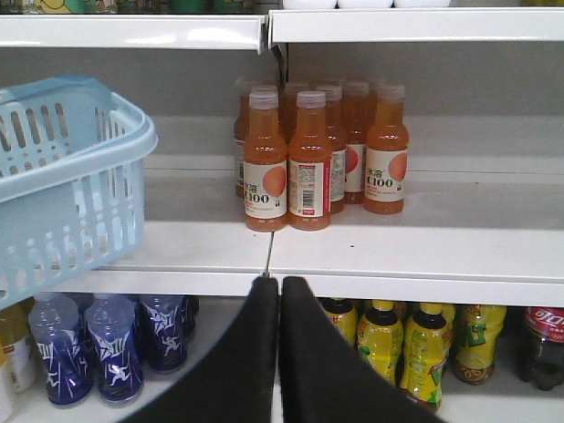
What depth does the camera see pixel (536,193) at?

79.4cm.

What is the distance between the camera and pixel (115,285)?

57.4cm.

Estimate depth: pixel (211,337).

90.1cm.

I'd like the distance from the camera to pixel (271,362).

8.0cm.

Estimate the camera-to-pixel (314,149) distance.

62.3cm.

